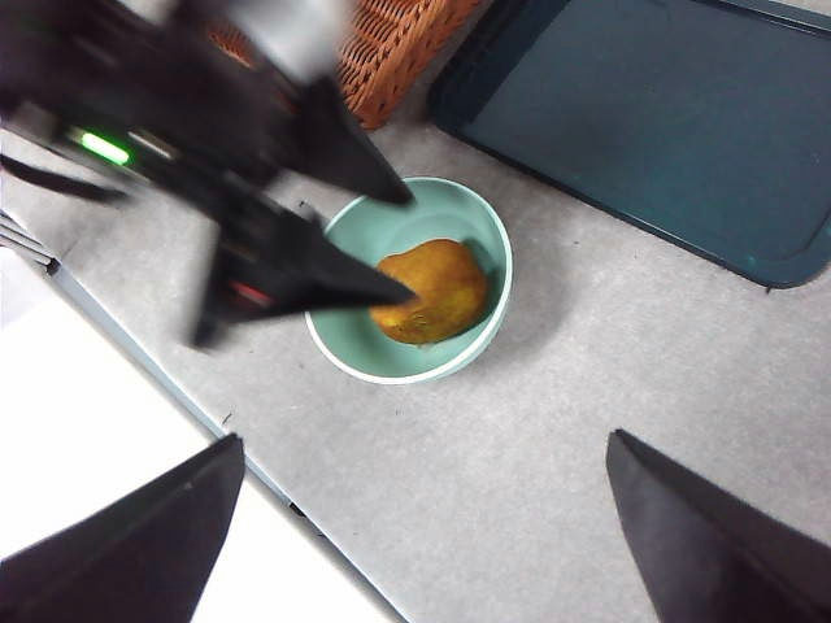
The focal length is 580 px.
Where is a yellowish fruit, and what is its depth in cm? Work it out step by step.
Location: (434, 287)
Opposite edges: (370, 316), (482, 272)
Apparent size = sqrt((482 - 370)^2 + (316 - 272)^2) = 120 px
True size ≈ 6.9 cm
Depth = focal length * true size / apparent size = 580 * 6.9 / 120 = 33.4 cm
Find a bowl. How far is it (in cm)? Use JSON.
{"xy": [340, 357], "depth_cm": 32.3}
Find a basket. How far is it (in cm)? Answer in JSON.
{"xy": [390, 39], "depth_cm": 36.4}
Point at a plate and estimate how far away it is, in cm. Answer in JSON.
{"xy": [649, 117], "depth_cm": 35.9}
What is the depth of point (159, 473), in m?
0.386
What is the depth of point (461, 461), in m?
0.329
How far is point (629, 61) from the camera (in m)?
0.377
